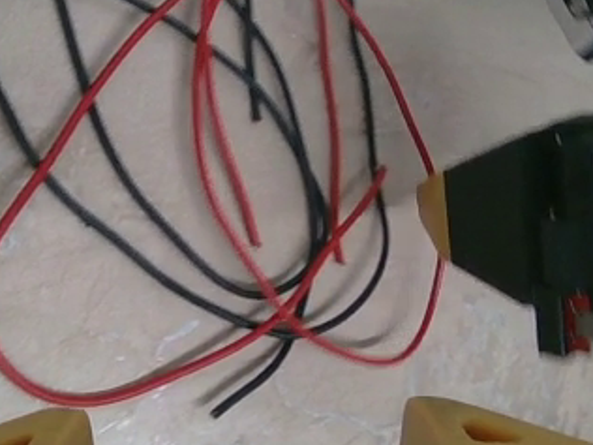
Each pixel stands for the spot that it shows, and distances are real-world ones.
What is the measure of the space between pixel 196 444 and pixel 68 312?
0.217ft

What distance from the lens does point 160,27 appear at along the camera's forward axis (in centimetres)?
24.5

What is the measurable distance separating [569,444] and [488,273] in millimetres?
189

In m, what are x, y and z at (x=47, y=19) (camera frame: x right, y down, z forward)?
(-0.077, -0.063, 0.218)

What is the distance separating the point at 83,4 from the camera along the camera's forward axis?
0.226 meters

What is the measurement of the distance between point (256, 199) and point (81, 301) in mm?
76

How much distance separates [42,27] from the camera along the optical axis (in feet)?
0.712

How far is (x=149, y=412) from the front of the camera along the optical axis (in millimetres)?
241

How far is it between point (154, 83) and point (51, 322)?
0.085 m

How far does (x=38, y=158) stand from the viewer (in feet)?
0.701

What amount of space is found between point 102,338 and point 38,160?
60mm

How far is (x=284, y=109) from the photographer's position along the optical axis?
0.280 meters

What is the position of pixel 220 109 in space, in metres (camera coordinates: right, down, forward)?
(-0.028, -0.041, 0.261)

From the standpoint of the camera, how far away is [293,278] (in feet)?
0.914

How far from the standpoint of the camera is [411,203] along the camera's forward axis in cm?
32.6

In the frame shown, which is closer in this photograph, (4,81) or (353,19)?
(4,81)

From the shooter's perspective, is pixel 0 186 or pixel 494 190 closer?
pixel 0 186

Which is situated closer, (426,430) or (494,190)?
(426,430)

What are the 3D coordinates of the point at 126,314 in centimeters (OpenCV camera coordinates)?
(-5.5, 2.9, 23.5)

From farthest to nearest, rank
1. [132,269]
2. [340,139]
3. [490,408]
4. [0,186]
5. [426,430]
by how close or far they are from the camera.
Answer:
[490,408] > [340,139] > [132,269] > [0,186] > [426,430]

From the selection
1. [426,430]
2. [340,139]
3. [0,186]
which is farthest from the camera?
[340,139]

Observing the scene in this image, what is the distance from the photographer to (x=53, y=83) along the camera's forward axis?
21.9 cm

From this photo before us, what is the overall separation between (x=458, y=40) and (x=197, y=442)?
8.67 inches
